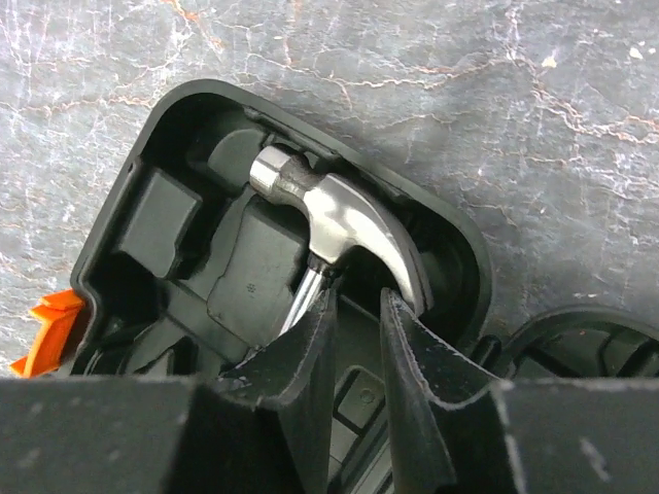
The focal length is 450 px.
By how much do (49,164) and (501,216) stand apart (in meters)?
0.23

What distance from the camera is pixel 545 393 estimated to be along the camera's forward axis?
0.03 meters

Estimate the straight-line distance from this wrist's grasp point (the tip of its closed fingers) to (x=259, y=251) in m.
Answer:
0.04

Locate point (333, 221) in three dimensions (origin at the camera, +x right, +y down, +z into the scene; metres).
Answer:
(0.002, -0.008, 0.144)

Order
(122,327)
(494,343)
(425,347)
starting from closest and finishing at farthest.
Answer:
(425,347)
(494,343)
(122,327)

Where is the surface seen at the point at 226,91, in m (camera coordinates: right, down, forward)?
(-0.036, -0.055, 0.159)

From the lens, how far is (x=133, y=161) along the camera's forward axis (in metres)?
0.17

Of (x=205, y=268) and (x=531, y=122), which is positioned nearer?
(x=531, y=122)

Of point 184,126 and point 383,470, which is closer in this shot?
point 383,470

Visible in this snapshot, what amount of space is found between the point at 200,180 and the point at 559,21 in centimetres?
14.6

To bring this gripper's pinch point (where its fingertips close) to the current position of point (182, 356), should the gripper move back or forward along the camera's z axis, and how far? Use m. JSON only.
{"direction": "forward", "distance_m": 0.049}

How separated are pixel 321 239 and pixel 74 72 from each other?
17.1 cm

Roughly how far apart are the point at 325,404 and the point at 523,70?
0.429 feet

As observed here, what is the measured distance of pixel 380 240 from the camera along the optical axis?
13.6 centimetres

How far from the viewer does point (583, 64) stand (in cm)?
14.4

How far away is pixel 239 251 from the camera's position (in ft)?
0.55

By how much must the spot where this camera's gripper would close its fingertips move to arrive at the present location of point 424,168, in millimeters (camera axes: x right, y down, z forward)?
(26, -48, 18)

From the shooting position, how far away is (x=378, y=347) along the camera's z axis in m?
0.15

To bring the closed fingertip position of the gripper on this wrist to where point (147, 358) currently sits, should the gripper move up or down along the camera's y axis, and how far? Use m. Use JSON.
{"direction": "down", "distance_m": 0.034}

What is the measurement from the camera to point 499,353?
0.13 m

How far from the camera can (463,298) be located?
0.14 m

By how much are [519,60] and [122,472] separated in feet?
0.55

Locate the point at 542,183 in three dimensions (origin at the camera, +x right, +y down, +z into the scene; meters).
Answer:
(0.075, -0.022, 0.151)

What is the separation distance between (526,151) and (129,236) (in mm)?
157

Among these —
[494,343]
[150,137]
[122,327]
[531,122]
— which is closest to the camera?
[494,343]

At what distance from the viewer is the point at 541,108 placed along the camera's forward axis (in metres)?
0.15

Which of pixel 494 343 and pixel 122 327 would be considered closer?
pixel 494 343
